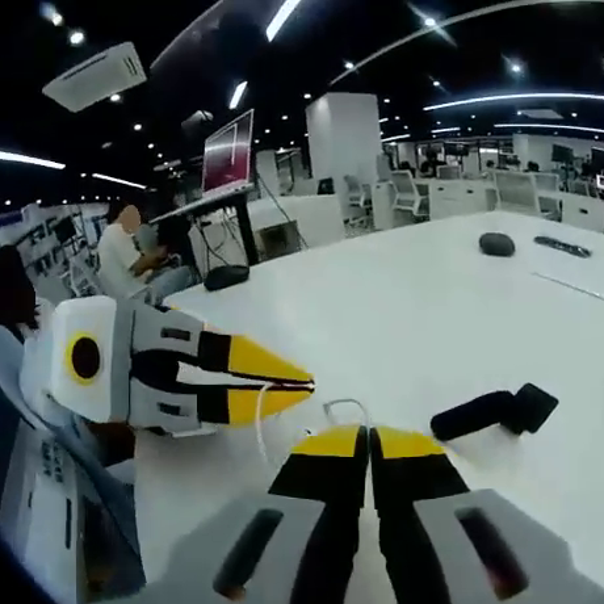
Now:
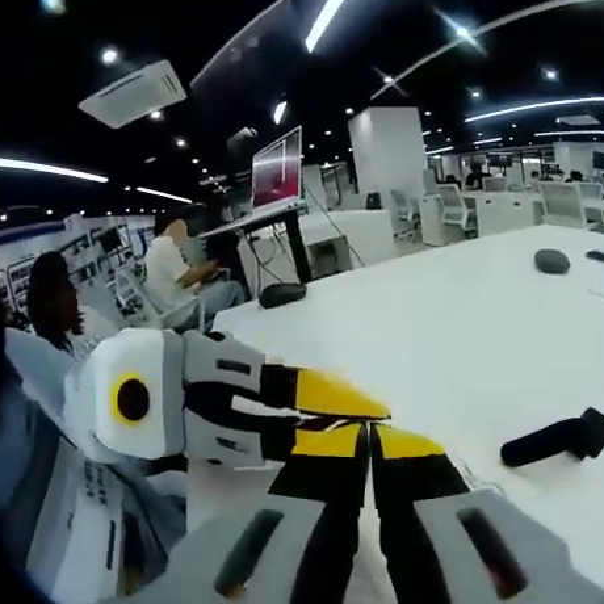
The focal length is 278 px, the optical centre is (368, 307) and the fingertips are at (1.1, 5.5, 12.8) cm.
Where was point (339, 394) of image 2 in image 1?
[266, 358]
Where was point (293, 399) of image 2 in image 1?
[226, 362]
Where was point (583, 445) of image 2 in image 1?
[520, 420]
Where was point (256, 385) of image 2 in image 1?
[195, 350]
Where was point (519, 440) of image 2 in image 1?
[448, 412]
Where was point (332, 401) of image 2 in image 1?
[260, 363]
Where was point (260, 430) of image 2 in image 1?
[197, 392]
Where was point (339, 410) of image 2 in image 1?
[265, 372]
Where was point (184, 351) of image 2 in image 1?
[133, 321]
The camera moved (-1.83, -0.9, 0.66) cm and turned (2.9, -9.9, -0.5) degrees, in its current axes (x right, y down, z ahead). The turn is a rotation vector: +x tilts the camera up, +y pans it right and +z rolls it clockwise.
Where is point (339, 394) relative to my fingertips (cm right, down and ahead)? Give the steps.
In image 1: (266, 358)
Lens distortion: too large to triangulate
Depth by eye: about 15.3 cm
Right of the camera: about -1.7 cm
Down from the camera: about 5.0 cm
From the fingertips = (right, down, depth) - fingertips = (-1.7, 5.0, 15.3) - (1.1, 5.5, 12.8) = (-2.8, -0.5, 2.5) cm
Between the fingers? no
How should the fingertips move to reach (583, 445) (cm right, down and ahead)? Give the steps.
In image 1: (520, 420)
Lens distortion: too large to triangulate
Depth by eye: about 13.4 cm
Right of the camera: about 15.2 cm
Down from the camera: about 9.8 cm
From the fingertips = (right, down, depth) - fingertips = (15.2, 9.8, 13.4) - (1.1, 5.5, 12.8) = (14.1, 4.3, 0.6) cm
Between the fingers? no
